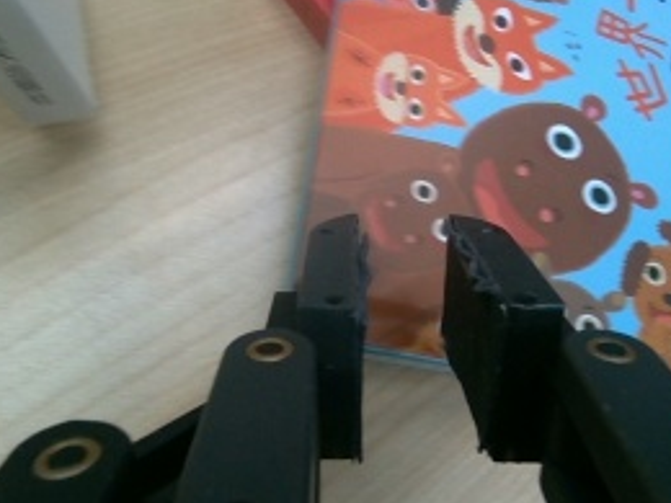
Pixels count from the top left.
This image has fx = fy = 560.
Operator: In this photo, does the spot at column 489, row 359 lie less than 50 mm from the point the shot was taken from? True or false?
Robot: False
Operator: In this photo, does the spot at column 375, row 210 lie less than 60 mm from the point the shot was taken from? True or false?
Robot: False
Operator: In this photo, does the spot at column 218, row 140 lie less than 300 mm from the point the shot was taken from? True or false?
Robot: True
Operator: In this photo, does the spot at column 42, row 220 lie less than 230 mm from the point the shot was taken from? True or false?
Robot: True
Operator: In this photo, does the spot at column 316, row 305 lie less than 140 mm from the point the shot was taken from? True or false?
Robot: True
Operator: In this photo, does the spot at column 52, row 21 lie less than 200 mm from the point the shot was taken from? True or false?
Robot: True
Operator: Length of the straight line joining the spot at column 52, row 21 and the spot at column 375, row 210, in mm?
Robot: ~72 mm
